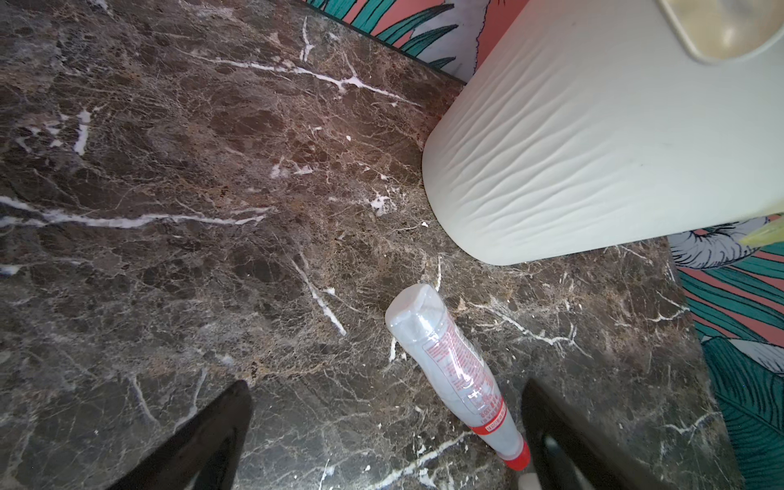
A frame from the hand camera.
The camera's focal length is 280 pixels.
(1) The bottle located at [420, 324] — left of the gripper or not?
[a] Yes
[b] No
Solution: b
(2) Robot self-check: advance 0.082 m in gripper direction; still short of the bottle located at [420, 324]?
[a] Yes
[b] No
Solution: a
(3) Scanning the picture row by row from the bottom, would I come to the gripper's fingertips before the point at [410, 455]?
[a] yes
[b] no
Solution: b
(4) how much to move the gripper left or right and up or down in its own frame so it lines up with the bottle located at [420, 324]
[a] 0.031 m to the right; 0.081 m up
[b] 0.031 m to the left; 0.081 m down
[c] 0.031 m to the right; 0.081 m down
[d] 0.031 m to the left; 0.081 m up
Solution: c
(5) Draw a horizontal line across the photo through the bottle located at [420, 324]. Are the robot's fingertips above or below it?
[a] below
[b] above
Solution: a
